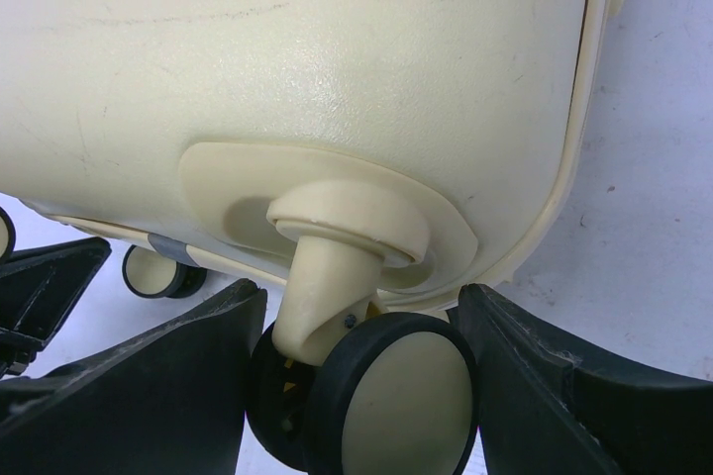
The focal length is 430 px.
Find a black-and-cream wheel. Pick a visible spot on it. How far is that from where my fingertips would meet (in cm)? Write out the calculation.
Where the fingertips would meet: pixel (361, 289), depth ≈ 14.9 cm
Black-and-cream wheel: pixel (158, 277), depth ≈ 37.8 cm
Ahead = object depth − fingertip depth = 37.8 − 14.9 = 22.9 cm
Right of the fingertips ≈ -18.4 cm
Down from the fingertips ≈ 1.8 cm
Total distance = √(ahead² + right² + down²) = √(22.9² + (-18.4)² + 1.8²) = 29.4 cm
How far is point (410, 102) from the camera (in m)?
0.10
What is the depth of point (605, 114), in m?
0.30
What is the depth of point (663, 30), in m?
0.29
